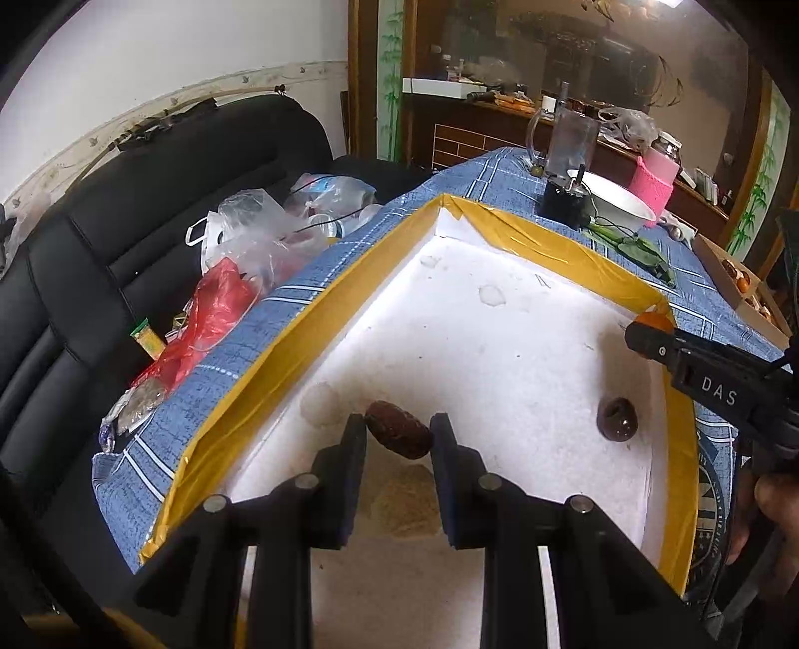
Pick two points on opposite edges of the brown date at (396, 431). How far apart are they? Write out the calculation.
Real span ≈ 1.6 cm
Edge pixels: (387, 449), (408, 412)
Span in the image = sqrt((408 - 387)^2 + (449 - 412)^2) = 43 px
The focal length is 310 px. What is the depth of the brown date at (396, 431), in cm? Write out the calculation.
Distance = focal length * real span / span in the image = 310 * 1.6 / 43 = 11.5 cm
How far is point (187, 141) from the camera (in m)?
0.535
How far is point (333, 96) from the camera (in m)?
1.045
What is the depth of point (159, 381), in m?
0.407
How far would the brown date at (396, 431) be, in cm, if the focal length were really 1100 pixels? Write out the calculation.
Distance = focal length * real span / span in the image = 1100 * 1.6 / 43 = 40.9 cm
